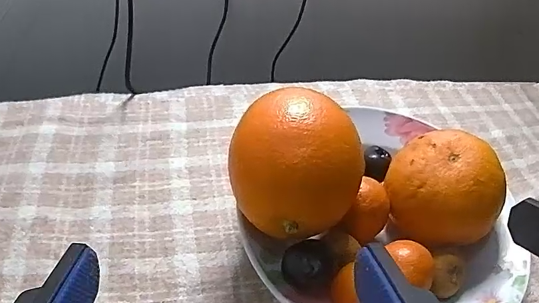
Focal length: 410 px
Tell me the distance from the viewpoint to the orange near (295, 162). Looks like 167 mm.
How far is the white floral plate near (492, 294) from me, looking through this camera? Roughly 175 mm from the viewpoint.
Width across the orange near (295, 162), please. 61 mm wide.
